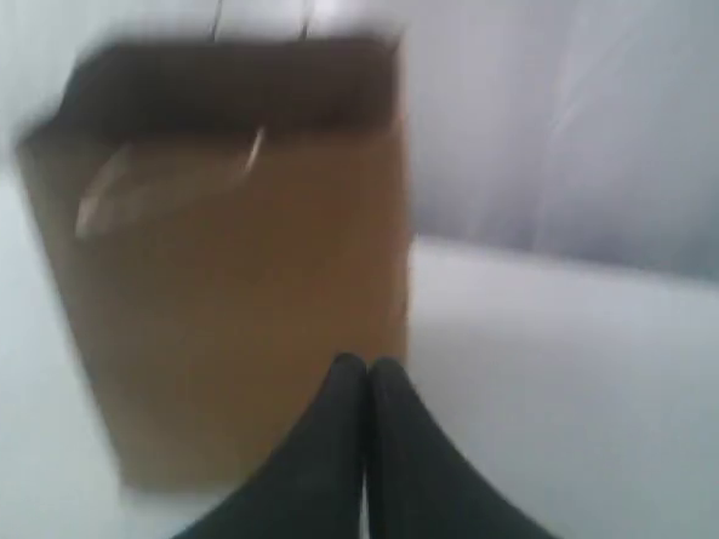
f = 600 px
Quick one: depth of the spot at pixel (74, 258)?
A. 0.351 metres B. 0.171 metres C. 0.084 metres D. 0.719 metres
A
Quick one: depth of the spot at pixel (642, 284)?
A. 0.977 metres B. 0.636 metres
B
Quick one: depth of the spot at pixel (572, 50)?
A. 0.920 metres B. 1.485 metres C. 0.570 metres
C
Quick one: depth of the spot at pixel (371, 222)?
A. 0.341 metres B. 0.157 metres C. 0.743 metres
A
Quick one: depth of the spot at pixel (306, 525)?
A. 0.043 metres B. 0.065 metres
B
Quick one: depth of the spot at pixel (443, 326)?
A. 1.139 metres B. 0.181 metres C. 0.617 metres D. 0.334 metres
C
